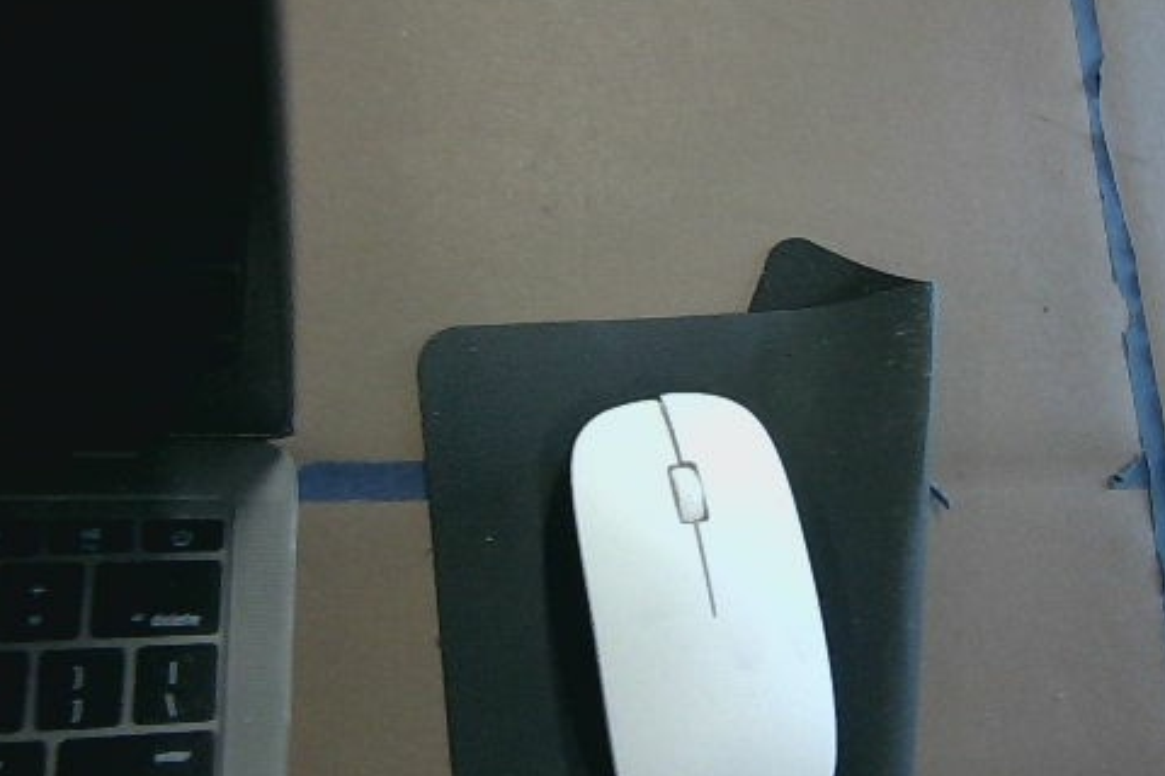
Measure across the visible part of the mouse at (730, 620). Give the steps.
Physical size: about 5.8 cm
Endpoints: (595, 642), (818, 607)
Apparent size = sqrt((818 - 595)^2 + (642 - 607)^2) = 226 px
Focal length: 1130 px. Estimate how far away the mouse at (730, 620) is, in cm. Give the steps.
Distance from the camera = focal length * physical size / apparent size = 1130 * 5.8 / 226 = 29.0 cm
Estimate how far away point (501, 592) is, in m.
0.287
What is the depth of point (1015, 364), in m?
0.357
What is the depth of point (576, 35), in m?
0.340
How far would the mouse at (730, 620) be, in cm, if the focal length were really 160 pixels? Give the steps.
Distance from the camera = focal length * physical size / apparent size = 160 * 5.8 / 226 = 4.1 cm
